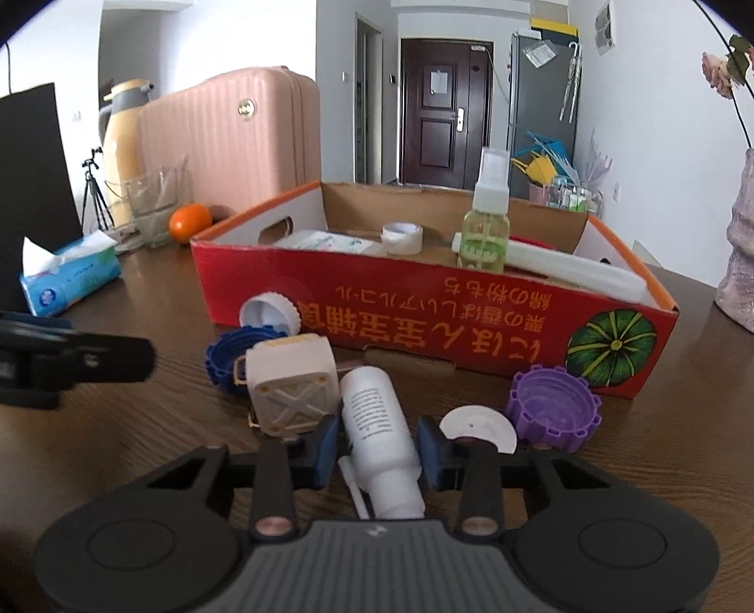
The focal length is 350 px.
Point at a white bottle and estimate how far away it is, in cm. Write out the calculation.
Position in the image: (383, 454)
Edges: (351, 453), (410, 437)
Size in the image = sqrt((410 - 351)^2 + (453 - 437)^2) = 61 px
True size: about 2.3 cm
Depth = focal length * true size / size in the image = 350 * 2.3 / 61 = 13.2 cm
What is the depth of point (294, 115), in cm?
40.6
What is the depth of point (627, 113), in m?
1.099
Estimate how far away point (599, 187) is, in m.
1.603
